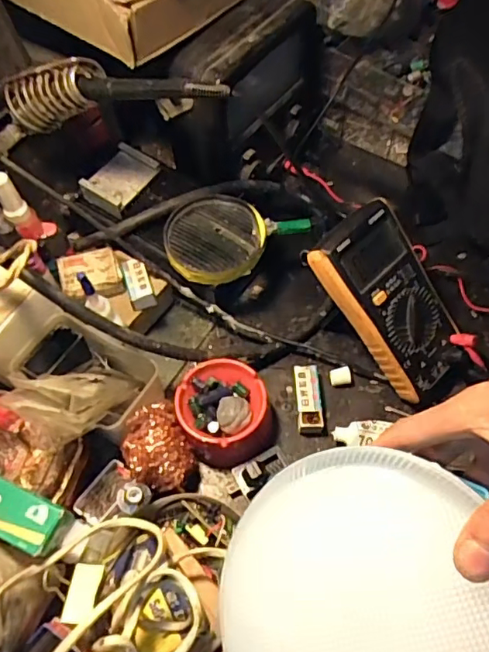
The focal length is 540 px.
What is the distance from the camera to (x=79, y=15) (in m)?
0.46

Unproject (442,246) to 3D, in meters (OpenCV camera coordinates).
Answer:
(0.216, -0.084, 0.593)

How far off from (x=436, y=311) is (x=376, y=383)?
87 millimetres

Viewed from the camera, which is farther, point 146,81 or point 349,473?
point 146,81

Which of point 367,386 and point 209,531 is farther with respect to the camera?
point 367,386

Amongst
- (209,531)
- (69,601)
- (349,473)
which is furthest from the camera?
(209,531)

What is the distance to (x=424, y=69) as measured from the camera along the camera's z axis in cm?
59.1

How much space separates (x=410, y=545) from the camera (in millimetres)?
278

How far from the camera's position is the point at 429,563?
272 millimetres

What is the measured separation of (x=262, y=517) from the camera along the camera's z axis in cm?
30.6

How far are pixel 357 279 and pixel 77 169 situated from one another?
1.068ft

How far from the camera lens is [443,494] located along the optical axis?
271mm

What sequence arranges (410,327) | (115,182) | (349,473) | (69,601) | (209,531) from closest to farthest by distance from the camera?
(349,473), (69,601), (209,531), (410,327), (115,182)

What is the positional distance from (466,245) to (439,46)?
21.3cm

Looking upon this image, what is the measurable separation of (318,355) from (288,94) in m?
0.28

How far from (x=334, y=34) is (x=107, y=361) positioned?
1.425ft

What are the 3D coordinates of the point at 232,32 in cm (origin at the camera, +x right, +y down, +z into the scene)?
(-1.1, -26.2, 50.6)

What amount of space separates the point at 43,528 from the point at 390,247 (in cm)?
35.2

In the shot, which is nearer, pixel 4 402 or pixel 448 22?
pixel 4 402

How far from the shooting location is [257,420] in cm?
45.2

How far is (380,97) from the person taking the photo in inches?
23.74

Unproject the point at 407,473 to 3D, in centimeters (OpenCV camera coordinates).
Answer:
(8.7, 7.9, 28.3)

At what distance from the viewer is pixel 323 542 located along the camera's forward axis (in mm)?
295
